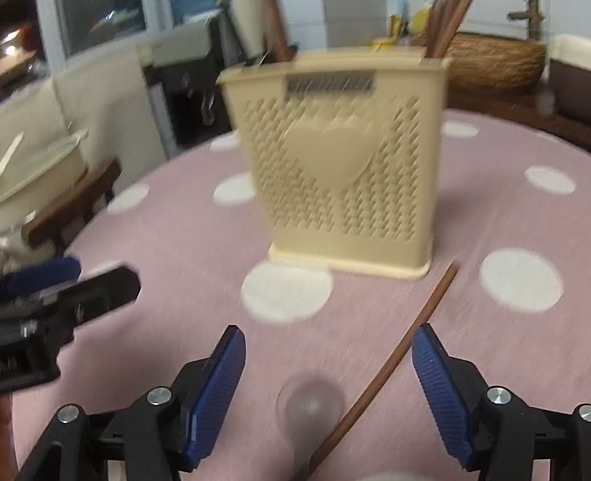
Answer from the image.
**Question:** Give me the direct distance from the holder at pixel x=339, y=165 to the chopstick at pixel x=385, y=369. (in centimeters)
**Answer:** Around 12.7 cm

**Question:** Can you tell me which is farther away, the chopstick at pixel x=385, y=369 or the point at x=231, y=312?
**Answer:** The point at x=231, y=312

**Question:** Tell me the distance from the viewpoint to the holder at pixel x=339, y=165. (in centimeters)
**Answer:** Around 20.2 cm

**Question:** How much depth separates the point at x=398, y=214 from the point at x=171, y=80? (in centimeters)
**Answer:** Around 69.4 cm

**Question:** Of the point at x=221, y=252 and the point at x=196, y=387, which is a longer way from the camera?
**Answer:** The point at x=221, y=252

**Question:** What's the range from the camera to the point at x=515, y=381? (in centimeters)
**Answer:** Around 15.3 cm

